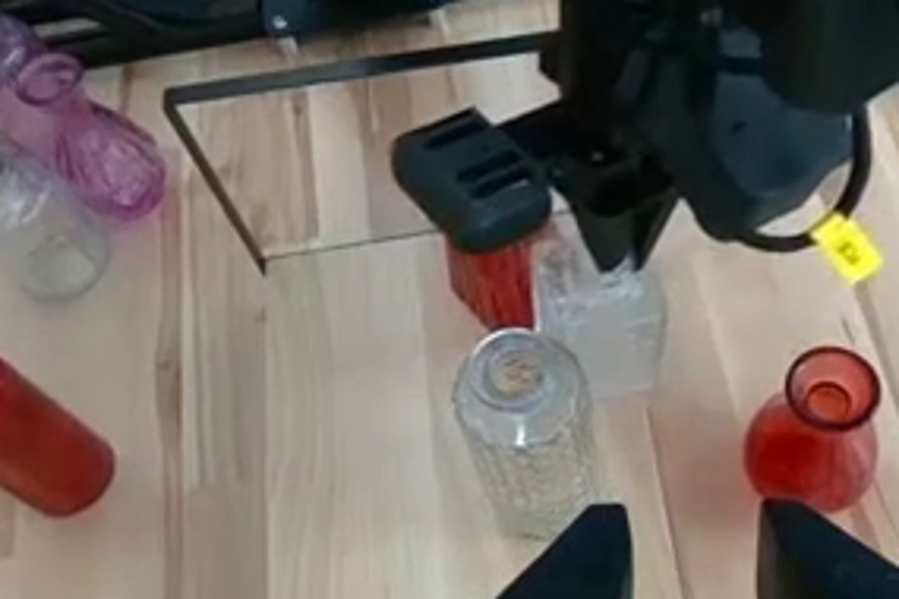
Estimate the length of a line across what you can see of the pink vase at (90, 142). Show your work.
Physical size ≈ 10.6 cm
Edges: (22, 71), (153, 207)
Size in pixels = √((153 - 22)² + (207 - 71)²) = 189 px
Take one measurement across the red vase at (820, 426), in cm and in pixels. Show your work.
Physical size ≈ 5.7 cm
Edges: (763, 412), (876, 441)
Size in pixels = √((876 - 763)² + (441 - 412)²) = 117 px
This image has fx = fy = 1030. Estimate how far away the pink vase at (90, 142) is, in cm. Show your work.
Depth = focal length × physical size / size in pixels = 1030 × 10.6 / 189 = 57.8 cm
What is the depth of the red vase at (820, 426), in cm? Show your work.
Depth = focal length × physical size / size in pixels = 1030 × 5.7 / 117 = 50.2 cm
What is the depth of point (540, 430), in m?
0.448
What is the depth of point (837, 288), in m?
0.609
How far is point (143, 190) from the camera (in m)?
0.646
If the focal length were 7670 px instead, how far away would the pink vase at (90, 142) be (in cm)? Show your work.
Depth = focal length × physical size / size in pixels = 7670 × 10.6 / 189 = 430.2 cm
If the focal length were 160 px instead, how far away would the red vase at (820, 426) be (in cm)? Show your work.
Depth = focal length × physical size / size in pixels = 160 × 5.7 / 117 = 7.8 cm
